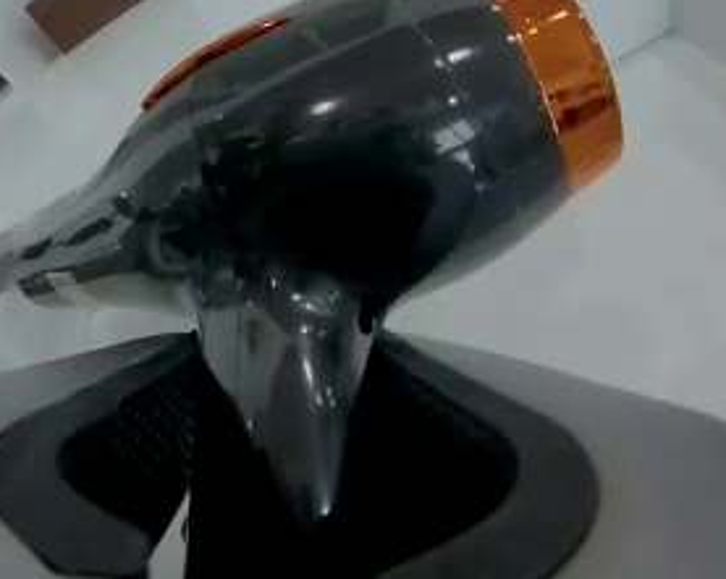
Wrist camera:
**Question:** how much farther is the spot at pixel column 30, row 43 compared to the handle seen at column 281, row 378
Measure in centimeters.
**Answer:** Roughly 30.2 cm

**Question:** In this picture, how far from the camera is the spot at pixel column 182, row 111? Measure in centimeters.
**Answer:** Roughly 7.7 cm

**Question:** Estimate the distance from the camera to the spot at pixel column 501, row 19. Measure in centimeters.
**Answer:** Roughly 6.8 cm

**Question:** how far is the spot at pixel column 397, row 111 from the handle seen at column 281, row 378 in real life
Measure in centimeters.
**Answer:** Roughly 6.3 cm

**Question:** Quick check: how far is the spot at pixel column 473, row 32 from the spot at pixel column 182, row 111? Measure in centimeters.
**Answer:** Roughly 6.7 cm

**Question:** Give the 3D distance separating the spot at pixel column 30, row 43 and the spot at pixel column 252, row 255. Measure in centimeters.
**Answer:** Roughly 67.1 cm

**Question:** So how far away from us is the spot at pixel column 473, row 32 in this picture? Measure in centimeters.
**Answer:** Roughly 6.8 cm

**Question:** Checking: how far is the spot at pixel column 252, row 255 from my camera right now? Measure in centimeters.
**Answer:** Roughly 8.8 cm

